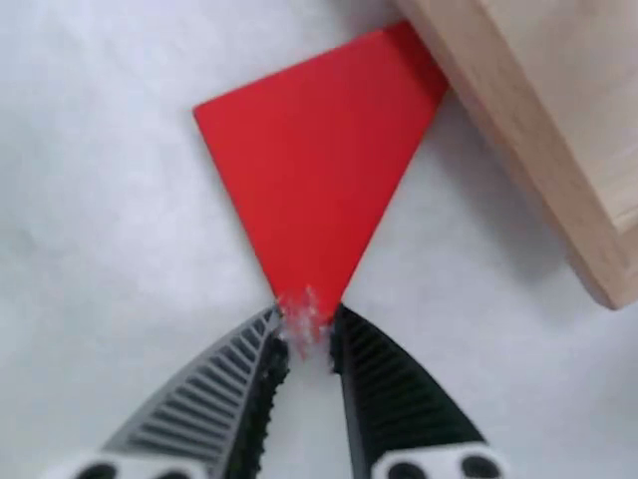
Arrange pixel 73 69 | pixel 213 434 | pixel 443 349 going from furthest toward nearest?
1. pixel 443 349
2. pixel 73 69
3. pixel 213 434

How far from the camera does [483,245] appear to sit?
12.1cm

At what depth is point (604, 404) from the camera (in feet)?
0.436

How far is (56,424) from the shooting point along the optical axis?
135 millimetres

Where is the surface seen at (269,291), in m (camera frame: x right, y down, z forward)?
(-0.013, 0.014, 0.124)

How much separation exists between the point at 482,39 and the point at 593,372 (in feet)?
0.324

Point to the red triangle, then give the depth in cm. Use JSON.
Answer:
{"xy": [319, 170], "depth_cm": 11.1}

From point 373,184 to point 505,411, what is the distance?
80 millimetres

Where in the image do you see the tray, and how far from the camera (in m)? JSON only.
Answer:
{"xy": [519, 130], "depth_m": 0.098}

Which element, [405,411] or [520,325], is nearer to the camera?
[405,411]

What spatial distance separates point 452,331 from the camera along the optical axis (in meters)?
0.128

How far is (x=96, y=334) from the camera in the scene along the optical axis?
12.9 cm

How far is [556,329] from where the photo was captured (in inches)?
5.01

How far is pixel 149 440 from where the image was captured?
81 mm

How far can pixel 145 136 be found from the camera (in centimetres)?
11.2

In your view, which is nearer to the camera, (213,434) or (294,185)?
(213,434)

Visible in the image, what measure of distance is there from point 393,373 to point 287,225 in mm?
44

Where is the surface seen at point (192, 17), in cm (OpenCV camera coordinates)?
(-2.9, -5.2, 10.4)
